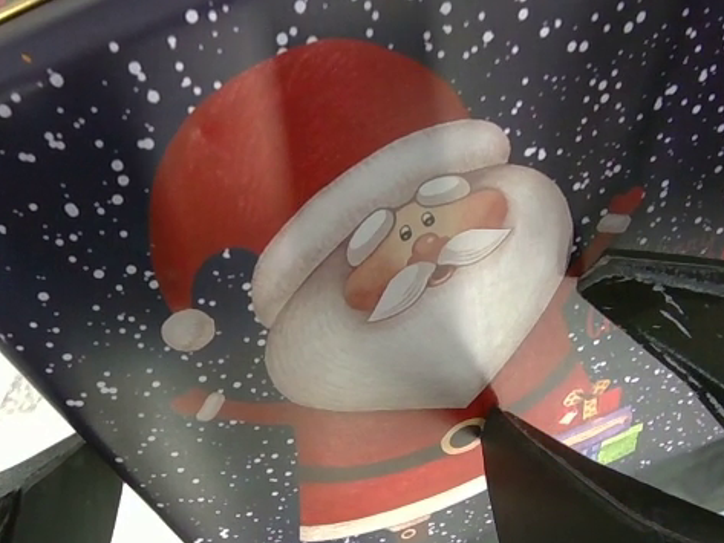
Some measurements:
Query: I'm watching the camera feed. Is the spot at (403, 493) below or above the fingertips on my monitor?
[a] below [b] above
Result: a
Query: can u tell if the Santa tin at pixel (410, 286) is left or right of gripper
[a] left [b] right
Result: b
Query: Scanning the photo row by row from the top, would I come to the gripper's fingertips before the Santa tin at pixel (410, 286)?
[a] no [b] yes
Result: a
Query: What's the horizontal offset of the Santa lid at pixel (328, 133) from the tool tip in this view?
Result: Right 0.5 centimeters
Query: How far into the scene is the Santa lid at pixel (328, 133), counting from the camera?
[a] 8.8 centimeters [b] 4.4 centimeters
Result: a
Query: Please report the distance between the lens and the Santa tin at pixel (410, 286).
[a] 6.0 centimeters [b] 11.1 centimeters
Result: b
